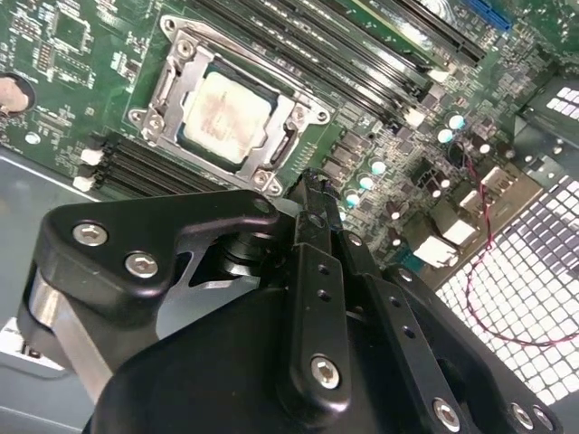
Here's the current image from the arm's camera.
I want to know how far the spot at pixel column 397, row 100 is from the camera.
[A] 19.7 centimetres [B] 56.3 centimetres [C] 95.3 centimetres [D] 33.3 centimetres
[A]
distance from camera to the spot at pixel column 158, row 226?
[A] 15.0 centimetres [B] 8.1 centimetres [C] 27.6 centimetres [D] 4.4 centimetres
[B]
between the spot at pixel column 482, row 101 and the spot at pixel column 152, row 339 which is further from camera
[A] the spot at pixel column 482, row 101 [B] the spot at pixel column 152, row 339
[A]
